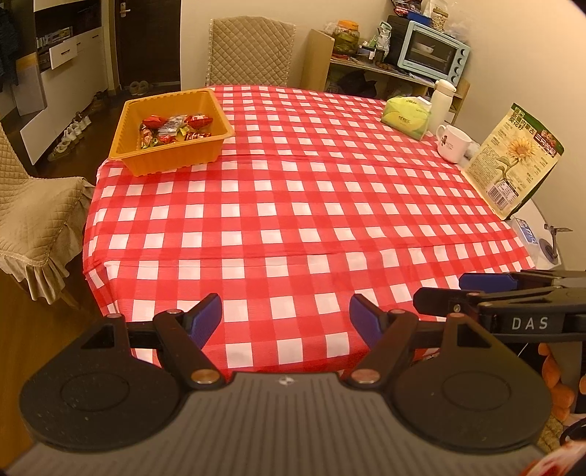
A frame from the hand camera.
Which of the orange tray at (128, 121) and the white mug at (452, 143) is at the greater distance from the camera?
the white mug
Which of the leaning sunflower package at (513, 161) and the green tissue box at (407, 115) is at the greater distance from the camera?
the green tissue box
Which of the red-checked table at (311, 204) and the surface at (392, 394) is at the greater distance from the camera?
the red-checked table at (311, 204)
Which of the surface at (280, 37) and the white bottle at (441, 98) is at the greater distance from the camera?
the surface at (280, 37)
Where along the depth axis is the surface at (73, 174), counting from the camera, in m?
1.509 meters
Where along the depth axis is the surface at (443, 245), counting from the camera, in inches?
16.7 inches
